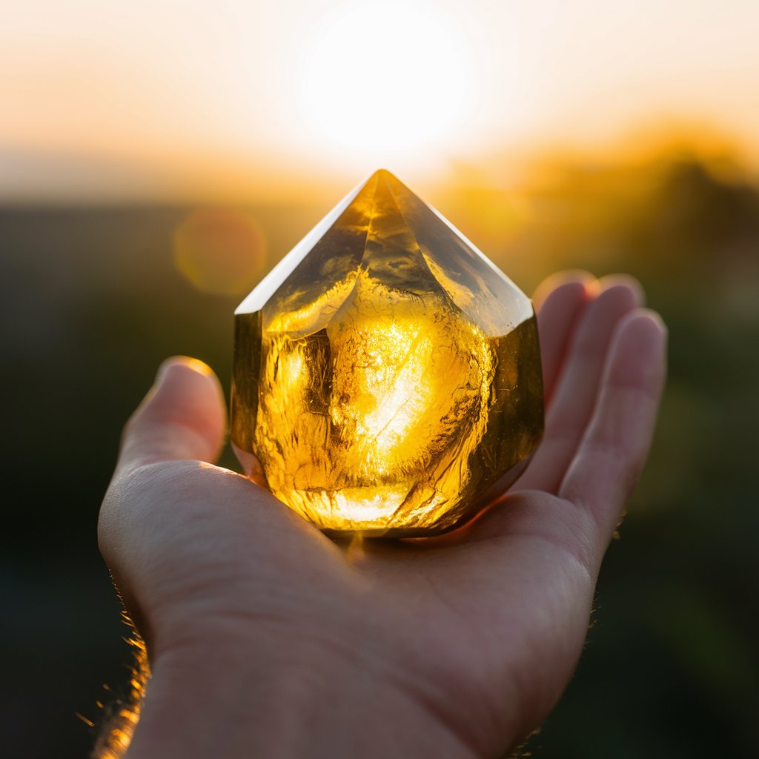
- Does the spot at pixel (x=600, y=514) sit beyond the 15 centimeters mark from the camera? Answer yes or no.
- Yes.
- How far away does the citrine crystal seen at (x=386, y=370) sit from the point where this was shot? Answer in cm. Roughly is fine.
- 28 centimeters.
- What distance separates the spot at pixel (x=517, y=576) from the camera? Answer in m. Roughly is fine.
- 0.27 meters.
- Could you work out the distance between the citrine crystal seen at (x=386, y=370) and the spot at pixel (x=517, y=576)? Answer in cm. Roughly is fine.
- 6 centimeters.
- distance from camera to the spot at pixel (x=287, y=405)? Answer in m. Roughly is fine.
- 0.28 meters.
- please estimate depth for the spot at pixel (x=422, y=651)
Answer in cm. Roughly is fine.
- 25 centimeters.
